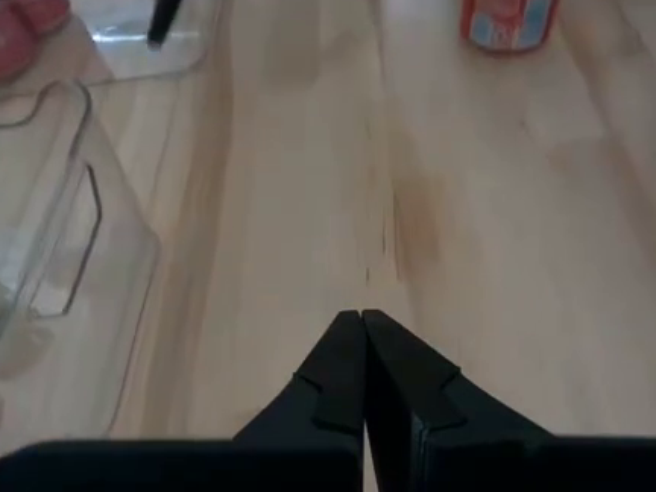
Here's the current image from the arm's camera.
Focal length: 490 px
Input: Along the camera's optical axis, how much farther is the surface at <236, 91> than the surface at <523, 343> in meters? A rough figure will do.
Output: 0.14
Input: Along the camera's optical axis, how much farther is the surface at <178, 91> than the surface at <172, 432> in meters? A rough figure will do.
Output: 0.15
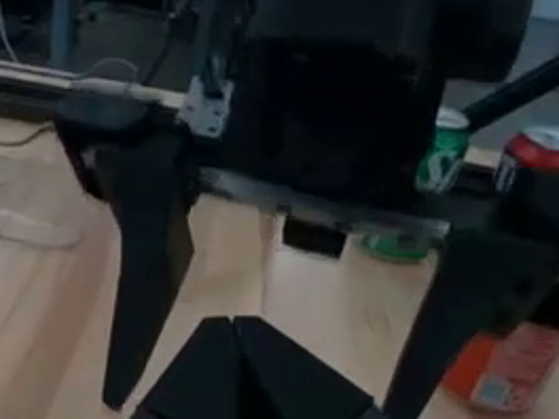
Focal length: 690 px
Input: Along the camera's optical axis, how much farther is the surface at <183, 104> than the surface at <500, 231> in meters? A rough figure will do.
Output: 0.59
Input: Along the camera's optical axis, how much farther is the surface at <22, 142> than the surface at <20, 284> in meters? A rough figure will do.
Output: 0.19
